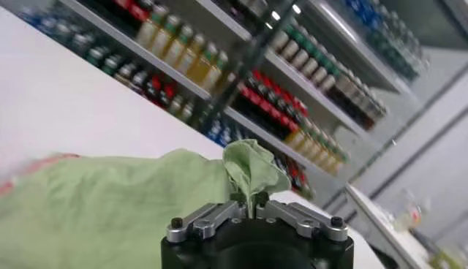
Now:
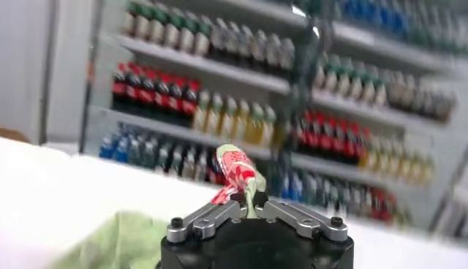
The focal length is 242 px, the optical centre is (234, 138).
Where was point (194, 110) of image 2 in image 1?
[144, 20]
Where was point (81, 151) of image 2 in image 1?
out of view
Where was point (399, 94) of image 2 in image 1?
[344, 88]
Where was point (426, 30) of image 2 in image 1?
[390, 39]
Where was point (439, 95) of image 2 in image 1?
[375, 102]
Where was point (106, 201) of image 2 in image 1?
out of view
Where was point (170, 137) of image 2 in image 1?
[111, 43]
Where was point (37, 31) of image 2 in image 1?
out of view
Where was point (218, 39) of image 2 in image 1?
out of view
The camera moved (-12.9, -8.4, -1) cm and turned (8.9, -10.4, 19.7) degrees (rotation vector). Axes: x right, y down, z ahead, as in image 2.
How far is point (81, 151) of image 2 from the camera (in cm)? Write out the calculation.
In image 1: out of view, so can't triangulate
Depth: about 113.9 cm
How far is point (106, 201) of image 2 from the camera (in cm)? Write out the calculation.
In image 1: out of view, so can't triangulate
Depth: about 40.8 cm
